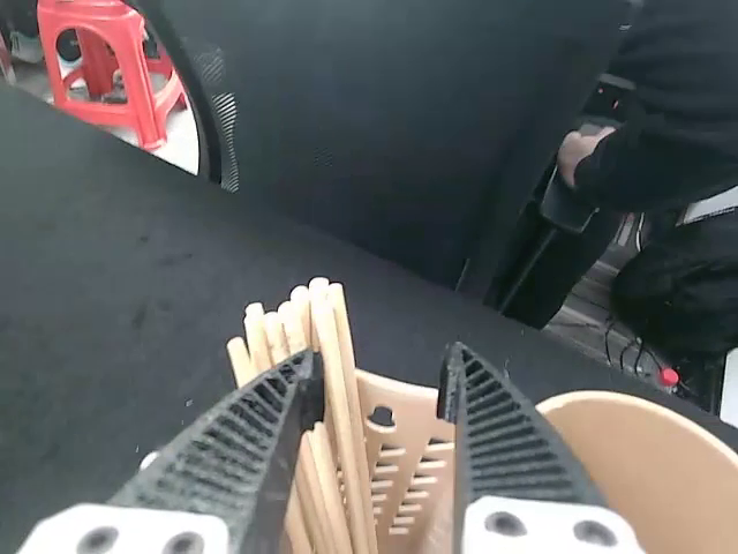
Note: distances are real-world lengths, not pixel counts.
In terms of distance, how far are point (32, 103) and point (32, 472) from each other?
344mm

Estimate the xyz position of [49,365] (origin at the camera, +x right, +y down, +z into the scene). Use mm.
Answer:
(-191, 58, 320)

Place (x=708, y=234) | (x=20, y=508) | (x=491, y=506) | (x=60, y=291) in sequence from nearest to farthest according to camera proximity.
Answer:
(x=491, y=506), (x=20, y=508), (x=60, y=291), (x=708, y=234)

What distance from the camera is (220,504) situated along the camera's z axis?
8.2 cm

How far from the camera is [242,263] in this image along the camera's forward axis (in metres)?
0.382

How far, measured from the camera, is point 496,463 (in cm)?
8.9

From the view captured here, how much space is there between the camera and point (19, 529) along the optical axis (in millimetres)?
264

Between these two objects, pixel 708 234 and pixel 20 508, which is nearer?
pixel 20 508

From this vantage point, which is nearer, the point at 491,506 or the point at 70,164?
the point at 491,506

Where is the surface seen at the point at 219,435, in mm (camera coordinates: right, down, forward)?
(-26, 31, 97)

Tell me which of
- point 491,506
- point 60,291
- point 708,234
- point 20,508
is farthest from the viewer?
point 708,234

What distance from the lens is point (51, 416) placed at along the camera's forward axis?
30.1 centimetres

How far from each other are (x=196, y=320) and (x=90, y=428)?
0.288 feet

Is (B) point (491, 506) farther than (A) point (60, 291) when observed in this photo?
No

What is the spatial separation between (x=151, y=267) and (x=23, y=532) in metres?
0.175

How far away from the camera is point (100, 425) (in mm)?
301

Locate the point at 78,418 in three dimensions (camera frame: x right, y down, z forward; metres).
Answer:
(-0.162, 0.086, 0.302)

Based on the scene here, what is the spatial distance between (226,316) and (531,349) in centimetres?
21.0

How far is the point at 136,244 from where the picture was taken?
15.10 inches

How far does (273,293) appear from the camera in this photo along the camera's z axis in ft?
1.209

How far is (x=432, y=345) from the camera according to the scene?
0.357 m

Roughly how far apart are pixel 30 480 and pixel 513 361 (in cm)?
29.5

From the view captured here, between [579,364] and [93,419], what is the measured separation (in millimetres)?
309
